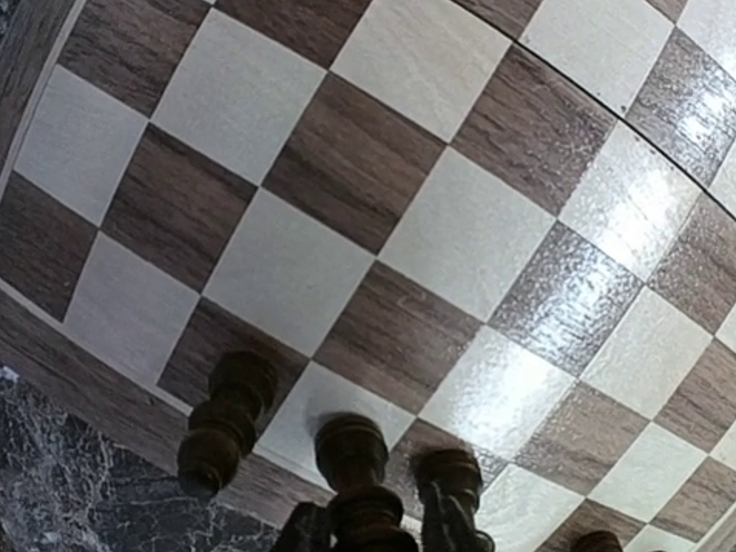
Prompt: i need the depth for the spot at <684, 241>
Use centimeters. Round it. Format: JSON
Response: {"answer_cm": 12}

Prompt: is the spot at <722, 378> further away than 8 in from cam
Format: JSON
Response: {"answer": false}

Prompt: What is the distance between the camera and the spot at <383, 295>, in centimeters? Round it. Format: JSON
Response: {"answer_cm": 12}

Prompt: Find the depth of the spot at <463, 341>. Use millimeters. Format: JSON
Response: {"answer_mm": 125}

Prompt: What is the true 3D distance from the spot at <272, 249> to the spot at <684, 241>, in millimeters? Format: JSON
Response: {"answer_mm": 102}

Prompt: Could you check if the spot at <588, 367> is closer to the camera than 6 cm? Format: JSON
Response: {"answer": false}

